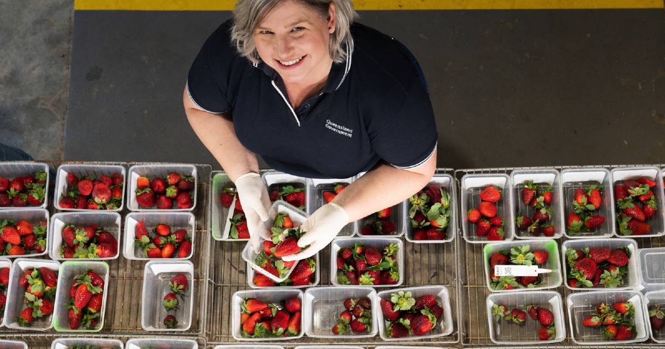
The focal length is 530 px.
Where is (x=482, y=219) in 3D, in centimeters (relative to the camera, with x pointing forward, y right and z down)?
(269, 76, 23)

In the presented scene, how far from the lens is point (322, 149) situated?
69.8 inches

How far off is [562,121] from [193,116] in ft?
8.79

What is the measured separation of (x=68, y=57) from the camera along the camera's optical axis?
398 centimetres

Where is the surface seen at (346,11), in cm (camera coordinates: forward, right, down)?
(143, 4, -44)

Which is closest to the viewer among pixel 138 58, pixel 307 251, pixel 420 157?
pixel 420 157

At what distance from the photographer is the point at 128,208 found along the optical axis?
8.79ft

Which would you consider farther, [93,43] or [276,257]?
[93,43]

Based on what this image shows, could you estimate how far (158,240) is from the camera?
2668mm

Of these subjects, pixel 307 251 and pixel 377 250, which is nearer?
pixel 307 251

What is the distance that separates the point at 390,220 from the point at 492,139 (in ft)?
4.33

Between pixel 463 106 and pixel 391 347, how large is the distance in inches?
75.2

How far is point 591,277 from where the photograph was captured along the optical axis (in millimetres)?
2527

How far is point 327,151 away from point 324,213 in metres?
0.39

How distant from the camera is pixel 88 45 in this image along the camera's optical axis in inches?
154

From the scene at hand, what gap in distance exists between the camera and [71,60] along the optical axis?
3920 mm

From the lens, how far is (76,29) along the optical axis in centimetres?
394

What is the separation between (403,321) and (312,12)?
5.26ft

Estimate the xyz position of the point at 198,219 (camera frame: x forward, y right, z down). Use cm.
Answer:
(272, -69, 23)

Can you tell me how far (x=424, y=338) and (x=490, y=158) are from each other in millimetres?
1623

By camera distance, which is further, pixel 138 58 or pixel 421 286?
pixel 138 58

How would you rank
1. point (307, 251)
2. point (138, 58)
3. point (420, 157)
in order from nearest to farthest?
point (420, 157)
point (307, 251)
point (138, 58)

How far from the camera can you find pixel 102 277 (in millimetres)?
2643
